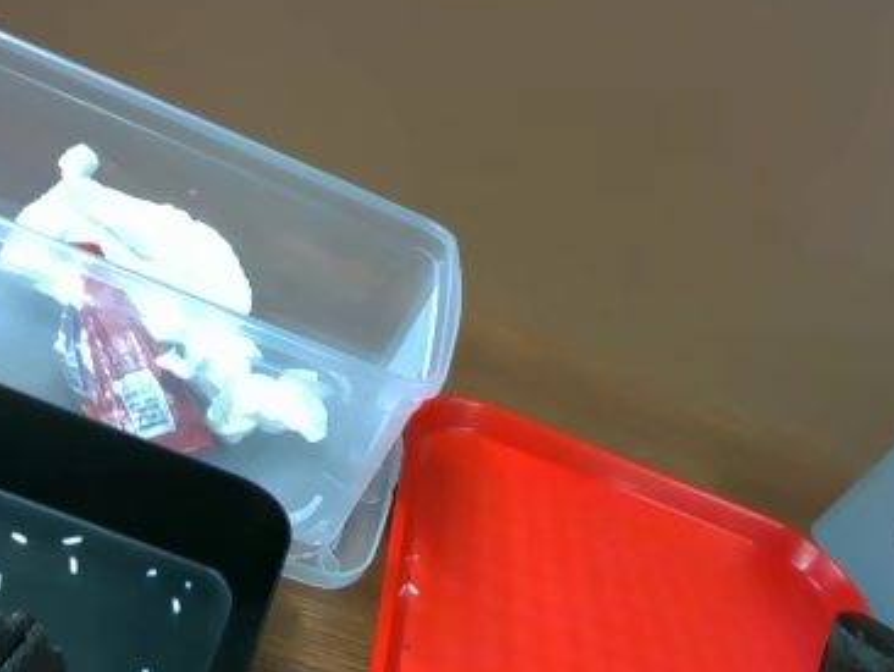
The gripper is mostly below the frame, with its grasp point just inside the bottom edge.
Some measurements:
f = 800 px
If I'm looking through this camera, how far away is the red tray located at 611,607?
(a) 83cm
(b) 40cm
(c) 19cm
Answer: b
which way to nudge the arm for the red tray located at 611,607, left or right
(a) right
(b) left
Answer: a
